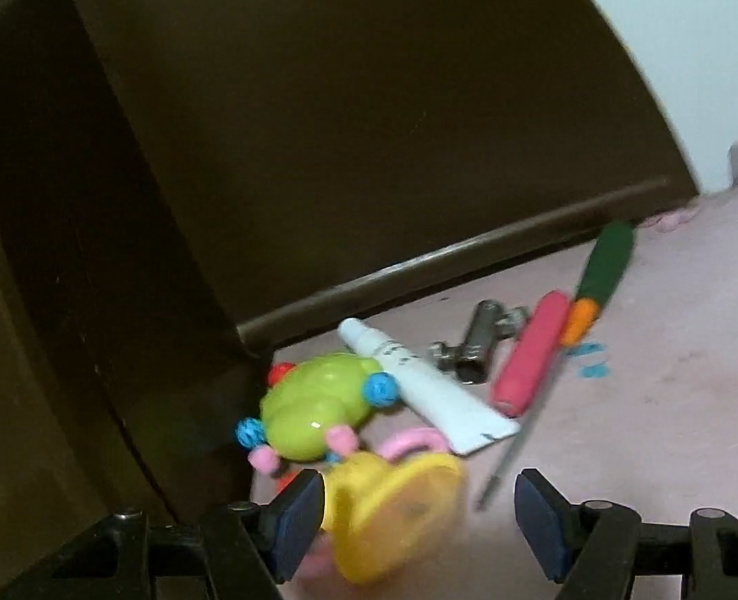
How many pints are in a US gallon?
Eight pints
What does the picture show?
Two dark gripper fingers frame a pale pinkish surface holding a green toy with colored knobs, a yellow toy-like object, a white tube, a metal fitting, a pink cylindrical object and a screwdriver, with dark brown panels behind.
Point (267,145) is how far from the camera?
Roughly 11.1 in from the viewpoint.
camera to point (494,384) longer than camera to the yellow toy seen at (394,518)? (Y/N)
Y
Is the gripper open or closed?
It's open.
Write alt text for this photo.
A robot gripper reaches toward colorful toys, a white tube and some tools on a pale surface beside dark brown panels.
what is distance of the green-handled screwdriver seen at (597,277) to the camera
Around 10.3 in.
